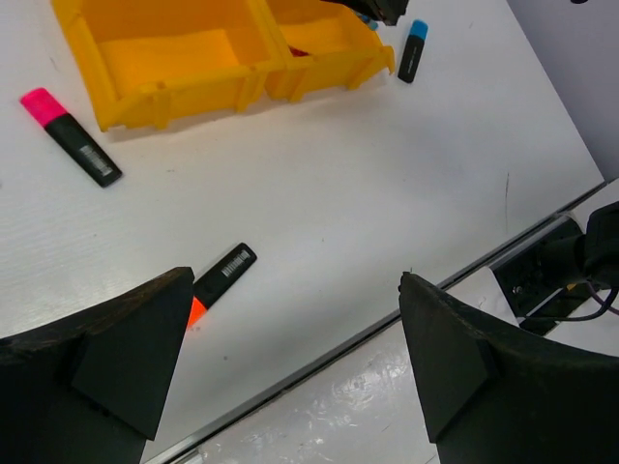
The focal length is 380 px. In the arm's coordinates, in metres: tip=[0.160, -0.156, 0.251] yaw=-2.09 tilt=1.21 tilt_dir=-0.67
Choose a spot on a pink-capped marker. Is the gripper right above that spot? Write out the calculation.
Pink-capped marker: at (42, 105)
Going straight down, the gripper lands at: (210, 320)
Error right in the image ≈ -0.169 m
Error up in the image ≈ 0.183 m
Image right, in the arm's axes = (cos(yaw), sin(yaw)) = (cos(-2.09), sin(-2.09)) = (-0.496, -0.868)
Image up, in the arm's axes = (-sin(yaw), cos(yaw)) = (0.868, -0.496)
Move = error right × image right + error up × image up = -0.169 × (-0.496, -0.868) + 0.183 × (0.868, -0.496) = (0.243, 0.056) m
Target = tip + move = (0.160, -0.156) + (0.243, 0.056) = (0.403, -0.100) m
Distance to move = √(0.243² + 0.056²) = 0.249 m
Lined up (within 0.02 m)? 0.249 ≥ 0.02, so no
